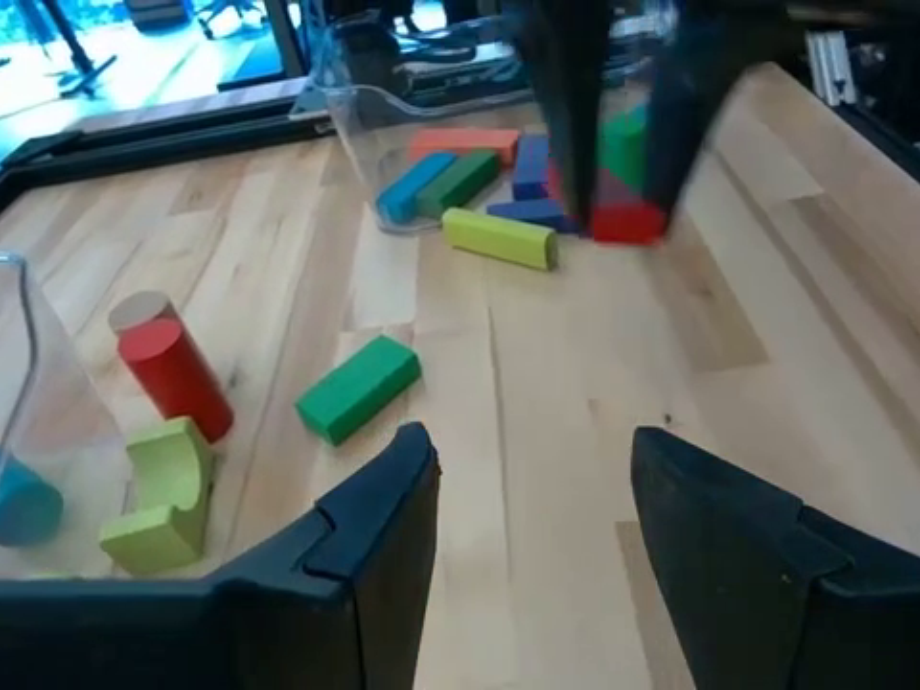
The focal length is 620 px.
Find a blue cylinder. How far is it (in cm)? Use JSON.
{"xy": [25, 505], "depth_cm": 27.0}
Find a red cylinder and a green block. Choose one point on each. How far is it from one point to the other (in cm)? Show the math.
Red cylinder: pixel (158, 351), depth ≈ 27.8 cm
Green block: pixel (353, 391), depth ≈ 30.3 cm
Gap in the image plane ≈ 8.5 cm
Depth gap = 30.3 − 27.8 = 2.5 cm
Distance = √(gap in the image plane² + depth gap²) = √(8.5² + 2.5²) = 8.9 cm
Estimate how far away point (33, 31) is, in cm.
384.3
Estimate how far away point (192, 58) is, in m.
3.681
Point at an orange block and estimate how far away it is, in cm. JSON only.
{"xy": [457, 140], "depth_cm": 48.4}
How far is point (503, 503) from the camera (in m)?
0.261
